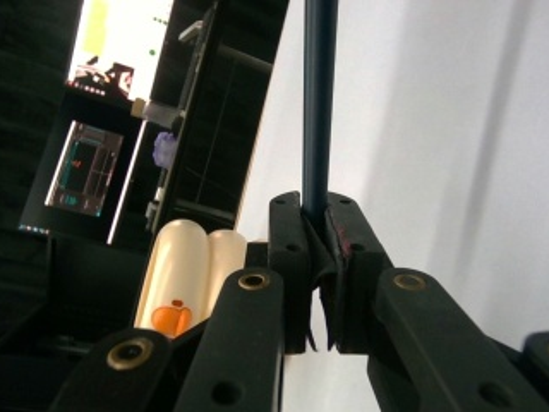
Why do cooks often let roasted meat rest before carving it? So it keeps more of its juices
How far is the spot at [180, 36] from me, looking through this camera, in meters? around 1.72m
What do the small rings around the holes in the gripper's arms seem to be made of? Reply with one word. Metal
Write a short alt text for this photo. A black gripper holds a dark rod over a white surface, with a cream object and glowing screens off to the left.
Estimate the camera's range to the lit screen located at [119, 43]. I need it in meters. around 1.57m
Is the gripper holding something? Yes, its jaws are closed around a thin, dark rod.
